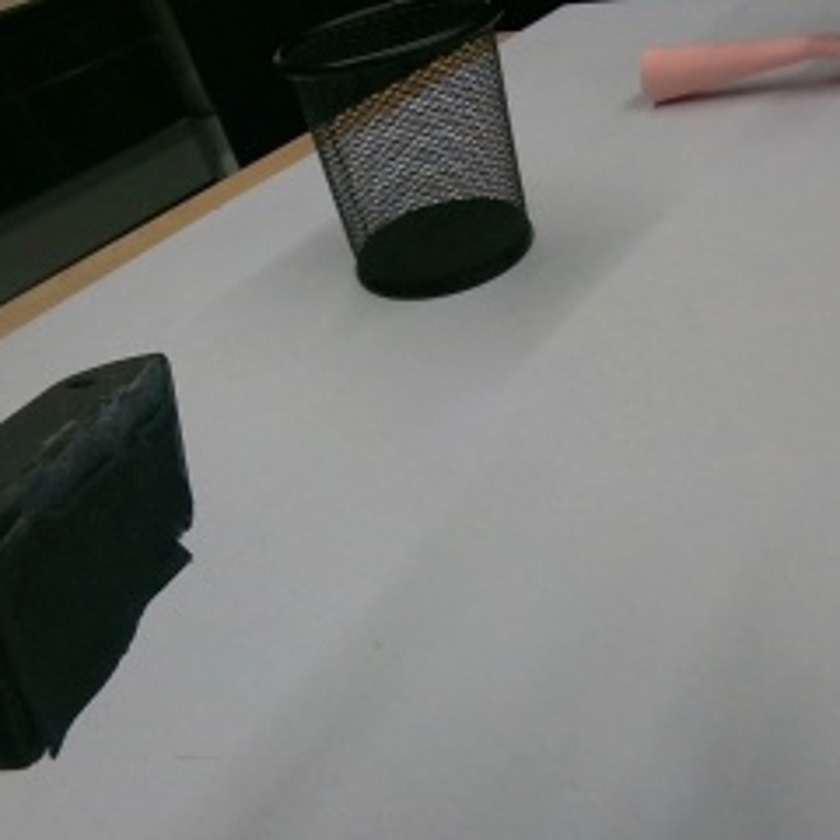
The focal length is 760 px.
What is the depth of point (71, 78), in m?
1.644
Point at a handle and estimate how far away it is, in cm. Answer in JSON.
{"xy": [691, 68], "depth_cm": 42.9}
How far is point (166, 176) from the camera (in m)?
1.854
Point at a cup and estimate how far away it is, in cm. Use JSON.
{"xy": [390, 71], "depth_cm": 27.0}
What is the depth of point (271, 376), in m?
0.304
